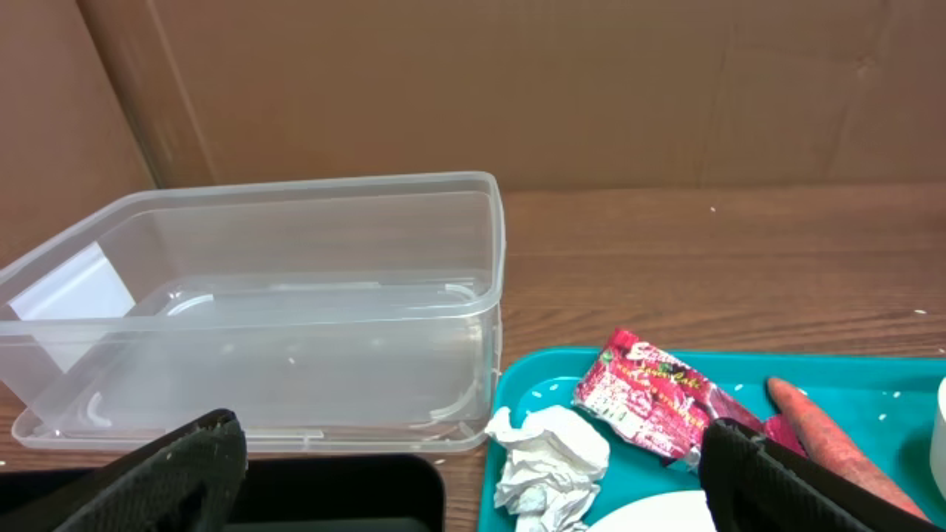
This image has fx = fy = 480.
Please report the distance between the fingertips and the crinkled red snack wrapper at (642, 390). Looks like 22.5 cm.
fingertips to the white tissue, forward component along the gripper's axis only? Approx. 10.9 cm.
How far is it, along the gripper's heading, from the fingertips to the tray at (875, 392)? Approx. 16.6 cm.
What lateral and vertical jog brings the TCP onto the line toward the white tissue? Shift it 4.3 cm right and 12.0 cm down.
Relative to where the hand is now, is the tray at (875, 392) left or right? Confirmed: right.
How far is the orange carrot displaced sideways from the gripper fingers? 18.7 cm right, more or less.
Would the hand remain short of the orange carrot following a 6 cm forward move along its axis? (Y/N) Y
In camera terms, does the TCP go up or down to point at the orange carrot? Looks like down.
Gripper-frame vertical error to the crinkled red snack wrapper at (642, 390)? It's 12.3 cm down.
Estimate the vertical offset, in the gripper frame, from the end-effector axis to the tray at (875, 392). The gripper should go 13.1 cm down.
